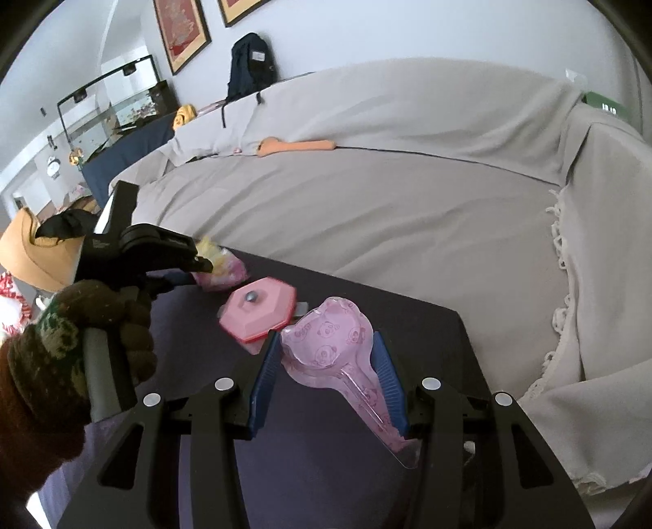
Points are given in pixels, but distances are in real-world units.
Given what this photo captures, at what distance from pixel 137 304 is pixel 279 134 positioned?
3.068ft

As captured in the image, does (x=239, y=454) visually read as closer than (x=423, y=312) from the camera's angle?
Yes

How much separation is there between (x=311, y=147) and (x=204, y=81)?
4.258ft

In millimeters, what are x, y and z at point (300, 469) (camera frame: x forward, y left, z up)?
(125, 17, -126)

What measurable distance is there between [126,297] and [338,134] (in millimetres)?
766

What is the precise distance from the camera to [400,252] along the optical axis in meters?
0.31

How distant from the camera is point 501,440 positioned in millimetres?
45

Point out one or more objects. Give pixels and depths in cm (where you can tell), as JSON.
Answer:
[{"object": "table", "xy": [408, 326], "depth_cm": 19.6}, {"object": "clear pink plastic blister pack", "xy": [330, 346]}, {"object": "grey cover", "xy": [387, 195], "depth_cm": 42.1}, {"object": "backpack", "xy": [251, 65], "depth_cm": 82.8}]

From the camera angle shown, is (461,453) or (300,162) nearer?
(461,453)

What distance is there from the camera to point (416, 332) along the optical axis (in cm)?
19.0

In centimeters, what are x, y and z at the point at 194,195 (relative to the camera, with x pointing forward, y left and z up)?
(80.2, 48.0, 28.4)

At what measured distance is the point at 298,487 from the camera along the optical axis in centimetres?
11.6

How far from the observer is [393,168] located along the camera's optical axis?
508 mm

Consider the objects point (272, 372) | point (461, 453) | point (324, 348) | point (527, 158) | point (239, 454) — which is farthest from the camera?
point (527, 158)

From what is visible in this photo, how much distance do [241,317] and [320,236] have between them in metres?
0.21

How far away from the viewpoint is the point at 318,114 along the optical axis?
2.423ft

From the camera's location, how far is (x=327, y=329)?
0.399 ft

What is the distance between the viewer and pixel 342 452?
5.17 inches
